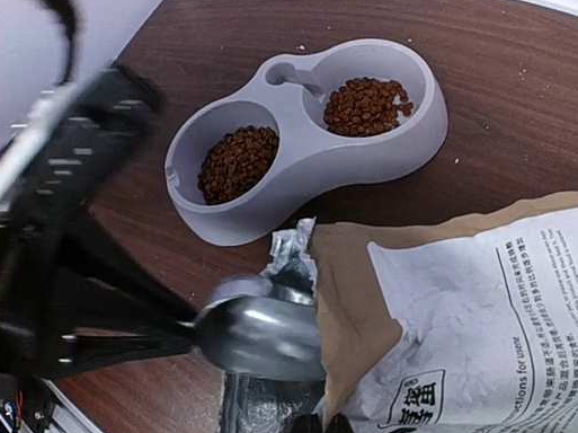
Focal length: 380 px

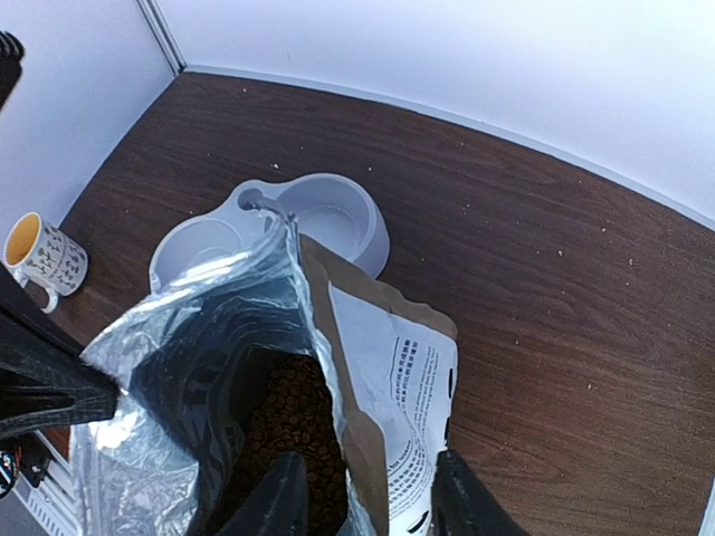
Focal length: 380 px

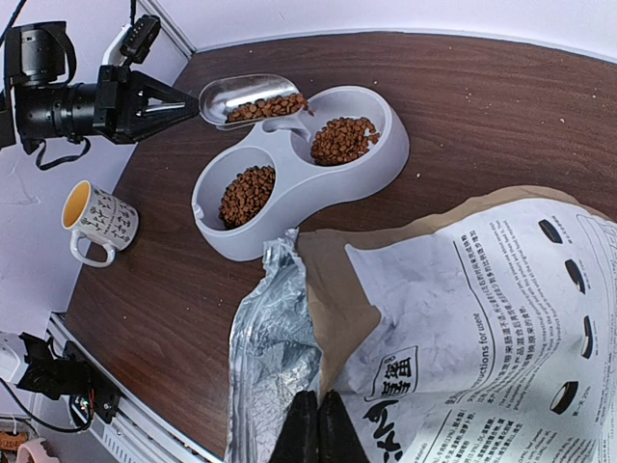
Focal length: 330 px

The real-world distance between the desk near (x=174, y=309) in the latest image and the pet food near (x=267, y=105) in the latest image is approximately 306 millimeters.
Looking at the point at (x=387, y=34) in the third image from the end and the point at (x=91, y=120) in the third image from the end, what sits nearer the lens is the point at (x=91, y=120) in the third image from the end.
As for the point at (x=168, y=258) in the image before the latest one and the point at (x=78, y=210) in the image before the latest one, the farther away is the point at (x=78, y=210) in the image before the latest one.
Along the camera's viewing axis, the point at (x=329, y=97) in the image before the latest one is 588 millimeters out.
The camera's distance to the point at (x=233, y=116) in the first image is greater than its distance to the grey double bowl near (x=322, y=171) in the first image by 58 millimeters.
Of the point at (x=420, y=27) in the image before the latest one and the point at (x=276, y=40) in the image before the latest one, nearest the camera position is the point at (x=420, y=27) in the image before the latest one.
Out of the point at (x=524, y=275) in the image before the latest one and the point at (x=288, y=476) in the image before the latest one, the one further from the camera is the point at (x=524, y=275) in the image before the latest one.
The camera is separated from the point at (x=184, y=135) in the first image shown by 401 millimeters.
